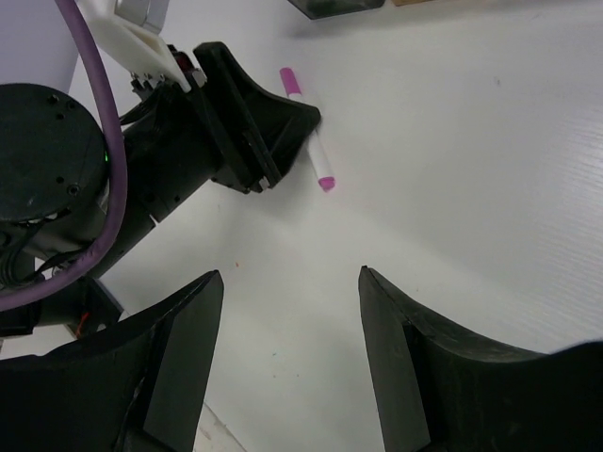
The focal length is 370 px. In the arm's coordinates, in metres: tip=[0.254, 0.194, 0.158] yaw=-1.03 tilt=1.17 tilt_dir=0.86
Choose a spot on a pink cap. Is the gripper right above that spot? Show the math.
Pink cap: at (287, 75)
Going straight down, the gripper lands at: (414, 285)
Error right in the picture ≈ -0.096 m
Error up in the picture ≈ 0.188 m
Picture right, in the arm's axes = (cos(yaw), sin(yaw)) = (cos(-1.03), sin(-1.03)) = (0.515, -0.857)
Picture up, in the arm's axes = (-sin(yaw), cos(yaw)) = (0.857, 0.515)
Move = error right × picture right + error up × picture up = -0.096 × (0.515, -0.857) + 0.188 × (0.857, 0.515) = (0.112, 0.179) m
Target = tip + move = (0.254, 0.194) + (0.112, 0.179) = (0.366, 0.373) m
Length of the move = √(0.112² + 0.179²) = 0.211 m
Lined up (within 0.02 m)? 0.211 ≥ 0.02, so no
